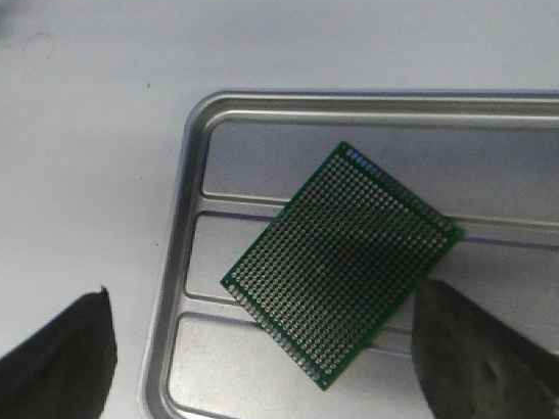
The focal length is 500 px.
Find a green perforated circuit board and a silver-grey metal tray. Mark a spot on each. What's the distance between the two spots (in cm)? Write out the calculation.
Green perforated circuit board: pixel (343, 260), depth: about 20.4 cm
Silver-grey metal tray: pixel (176, 291), depth: about 22.1 cm
Gap in the image plane: about 7.2 cm
Depth gap = 22.1 - 20.4 = 1.7 cm
Straight-line distance = sqrt(gap in the image plane^2 + depth gap^2) = sqrt(7.2^2 + 1.7^2) = 7.4 cm
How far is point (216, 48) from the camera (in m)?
0.249
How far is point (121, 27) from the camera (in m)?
0.269
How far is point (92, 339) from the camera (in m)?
0.102
